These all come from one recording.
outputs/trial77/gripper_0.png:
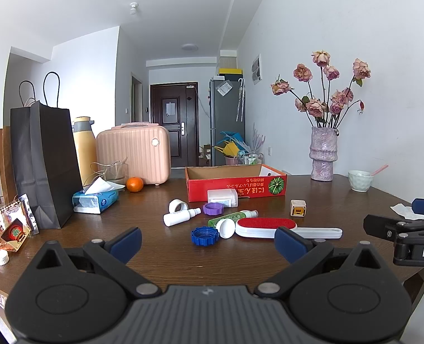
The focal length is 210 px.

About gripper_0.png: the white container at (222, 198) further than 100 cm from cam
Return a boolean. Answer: False
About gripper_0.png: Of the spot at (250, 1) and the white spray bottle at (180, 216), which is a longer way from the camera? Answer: The spot at (250, 1).
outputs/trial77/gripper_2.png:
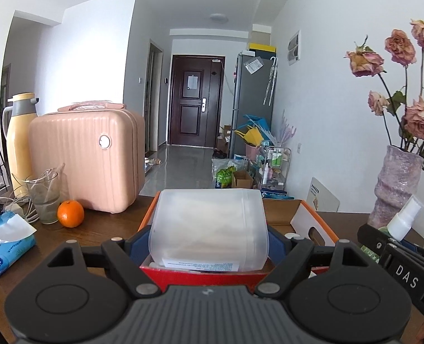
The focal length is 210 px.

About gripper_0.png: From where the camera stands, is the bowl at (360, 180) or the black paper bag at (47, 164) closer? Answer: The black paper bag.
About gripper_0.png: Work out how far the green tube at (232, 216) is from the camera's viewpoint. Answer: 45.0 cm.
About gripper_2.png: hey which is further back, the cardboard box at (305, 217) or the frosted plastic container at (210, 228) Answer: The cardboard box.
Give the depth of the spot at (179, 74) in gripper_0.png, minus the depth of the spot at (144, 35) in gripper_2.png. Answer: 206.7 cm.
